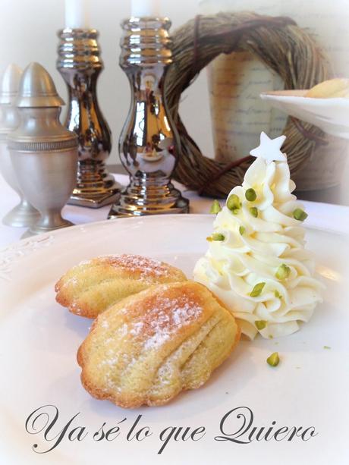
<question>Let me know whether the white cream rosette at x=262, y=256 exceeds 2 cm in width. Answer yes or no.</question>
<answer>yes</answer>
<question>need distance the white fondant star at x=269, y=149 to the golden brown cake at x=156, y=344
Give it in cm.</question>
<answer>10.6 cm</answer>
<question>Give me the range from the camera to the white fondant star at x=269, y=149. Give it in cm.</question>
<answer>34.3 cm</answer>
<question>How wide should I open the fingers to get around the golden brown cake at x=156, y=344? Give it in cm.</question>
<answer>4.2 cm</answer>
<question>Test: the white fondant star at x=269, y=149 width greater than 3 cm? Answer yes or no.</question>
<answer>no</answer>
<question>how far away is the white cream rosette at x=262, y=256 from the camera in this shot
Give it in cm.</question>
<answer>34.1 cm</answer>
